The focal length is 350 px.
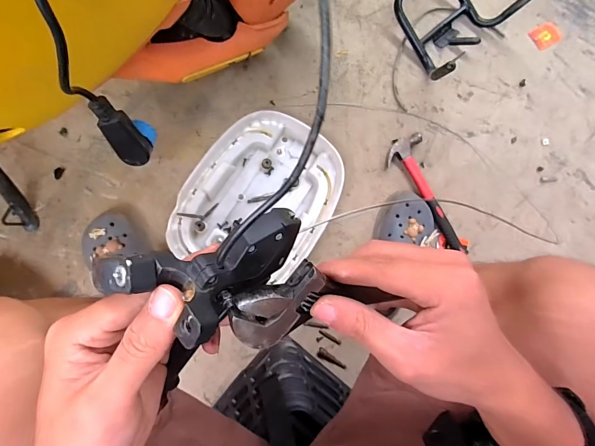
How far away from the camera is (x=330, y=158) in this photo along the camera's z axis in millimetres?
699

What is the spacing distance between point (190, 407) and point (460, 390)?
12.89 inches

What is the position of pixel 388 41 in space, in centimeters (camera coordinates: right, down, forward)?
(20.5, -40.7, 77.8)

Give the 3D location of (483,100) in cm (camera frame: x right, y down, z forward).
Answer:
(42.6, -28.0, 79.3)

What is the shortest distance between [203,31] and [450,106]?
54.9cm

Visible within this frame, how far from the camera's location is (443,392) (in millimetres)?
190

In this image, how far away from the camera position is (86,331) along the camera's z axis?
175 mm

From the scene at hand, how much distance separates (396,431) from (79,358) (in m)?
0.285

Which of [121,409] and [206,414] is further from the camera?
[206,414]

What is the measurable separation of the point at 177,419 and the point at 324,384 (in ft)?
0.764

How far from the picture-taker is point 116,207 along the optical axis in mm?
689

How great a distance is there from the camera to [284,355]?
57.1 centimetres

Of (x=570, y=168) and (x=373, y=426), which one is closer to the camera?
(x=373, y=426)

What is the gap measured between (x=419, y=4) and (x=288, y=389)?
857 millimetres

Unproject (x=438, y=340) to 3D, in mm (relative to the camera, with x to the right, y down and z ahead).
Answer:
(75, 62, 184)

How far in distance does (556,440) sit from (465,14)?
88.3 centimetres

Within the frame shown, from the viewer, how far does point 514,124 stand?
0.784 m

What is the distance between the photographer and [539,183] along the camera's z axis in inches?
30.51

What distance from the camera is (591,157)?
0.793m

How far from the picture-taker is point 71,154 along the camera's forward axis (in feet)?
2.236

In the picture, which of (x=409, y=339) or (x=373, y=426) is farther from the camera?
(x=373, y=426)

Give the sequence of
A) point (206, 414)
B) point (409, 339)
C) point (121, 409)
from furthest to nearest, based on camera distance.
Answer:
point (206, 414) → point (409, 339) → point (121, 409)

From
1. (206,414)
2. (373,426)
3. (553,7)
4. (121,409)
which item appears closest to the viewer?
(121,409)
